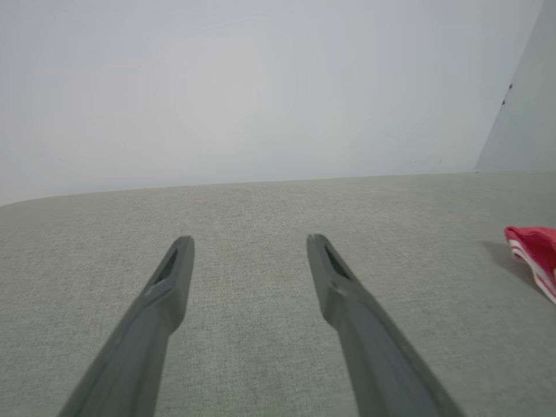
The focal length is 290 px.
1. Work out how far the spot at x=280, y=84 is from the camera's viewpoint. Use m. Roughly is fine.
Depth: 0.56 metres.
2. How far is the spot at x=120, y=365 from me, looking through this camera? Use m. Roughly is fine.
Maybe 0.06 metres.
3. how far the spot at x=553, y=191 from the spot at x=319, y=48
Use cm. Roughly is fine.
Looks like 45 centimetres.
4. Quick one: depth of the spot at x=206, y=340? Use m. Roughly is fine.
0.21 metres or so.
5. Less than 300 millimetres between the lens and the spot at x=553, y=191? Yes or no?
no
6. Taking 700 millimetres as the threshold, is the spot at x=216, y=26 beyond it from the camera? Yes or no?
no
